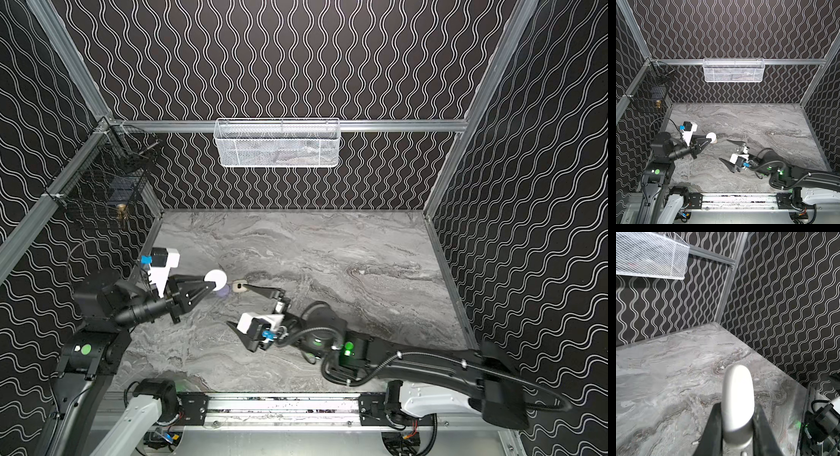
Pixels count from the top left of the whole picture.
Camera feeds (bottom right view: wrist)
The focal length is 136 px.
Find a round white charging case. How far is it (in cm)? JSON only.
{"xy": [738, 388], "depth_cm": 8.5}
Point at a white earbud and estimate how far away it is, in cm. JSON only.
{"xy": [744, 455], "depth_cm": 39.3}
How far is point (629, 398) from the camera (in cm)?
40.7
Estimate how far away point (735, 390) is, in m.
0.084
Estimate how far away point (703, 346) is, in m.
0.727
